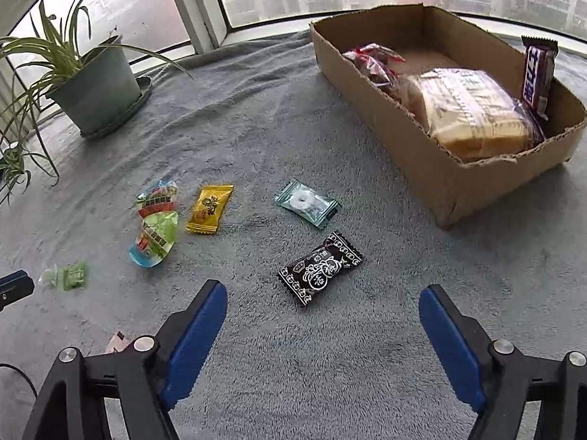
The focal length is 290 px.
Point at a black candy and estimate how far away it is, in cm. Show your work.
Pixel: (320, 267)
Endpoints: (289, 290), (351, 243)
Size in the image = √((351 − 289)² + (290 − 243)²) = 78 px
True size ≈ 5.0 cm
Depth = focal length × true size ÷ size in the image = 290 × 5.0 ÷ 78 = 18.6 cm
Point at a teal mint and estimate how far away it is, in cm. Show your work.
Pixel: (307, 203)
Endpoints: (299, 215), (314, 190)
Size in the image = √((314 − 299)² + (215 − 190)²) = 29 px
True size ≈ 2.2 cm
Depth = focal length × true size ÷ size in the image = 290 × 2.2 ÷ 29 = 22.0 cm
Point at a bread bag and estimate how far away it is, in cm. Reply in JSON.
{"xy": [471, 112], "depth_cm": 17.9}
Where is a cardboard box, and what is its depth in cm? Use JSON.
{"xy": [436, 174], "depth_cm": 16.0}
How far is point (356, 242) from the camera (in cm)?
19.1
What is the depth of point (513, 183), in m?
0.16
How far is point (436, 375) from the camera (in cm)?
13.4
